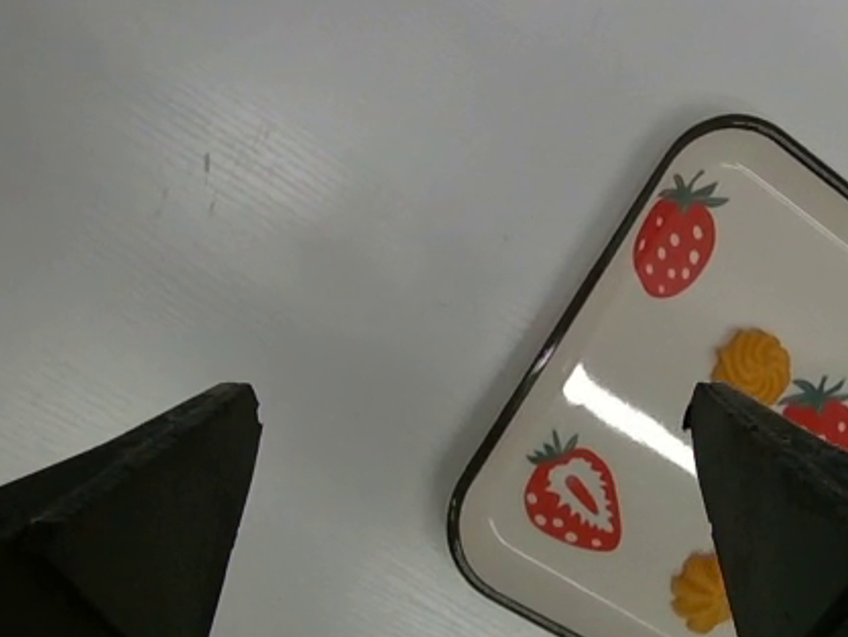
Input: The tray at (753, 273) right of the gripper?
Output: yes
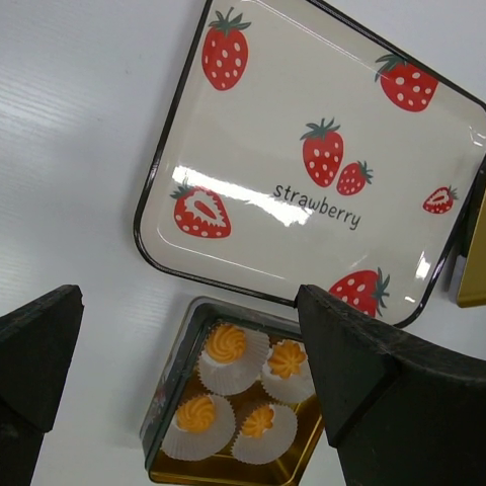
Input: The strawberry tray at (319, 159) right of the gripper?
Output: yes
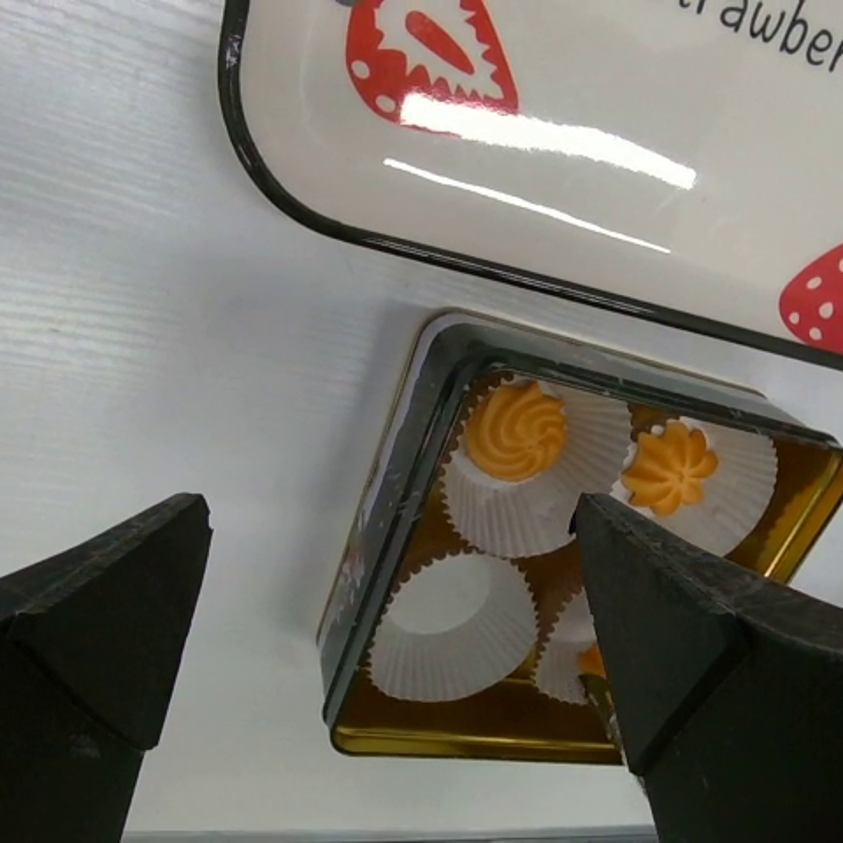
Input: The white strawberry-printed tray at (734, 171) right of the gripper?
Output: yes
